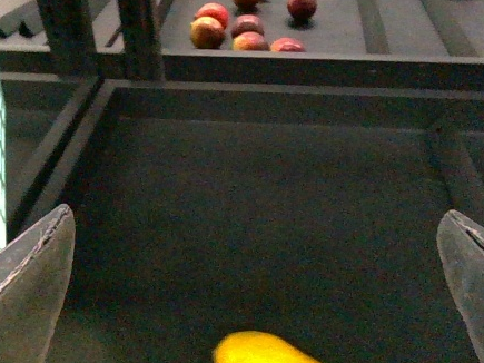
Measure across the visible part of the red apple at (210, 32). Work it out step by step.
True size ~ 7.0 cm
Edge pixels: (190, 32), (224, 32)
Size in pixels = 224 - 190 = 34 px
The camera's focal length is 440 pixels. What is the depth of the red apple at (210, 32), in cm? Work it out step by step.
Distance = focal length * true size / size in pixels = 440 * 7.0 / 34 = 90.6 cm
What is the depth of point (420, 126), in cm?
78.3
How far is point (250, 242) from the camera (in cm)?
59.8
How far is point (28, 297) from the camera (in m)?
0.078
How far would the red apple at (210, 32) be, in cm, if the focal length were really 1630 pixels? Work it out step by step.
Distance = focal length * true size / size in pixels = 1630 * 7.0 / 34 = 335.6 cm
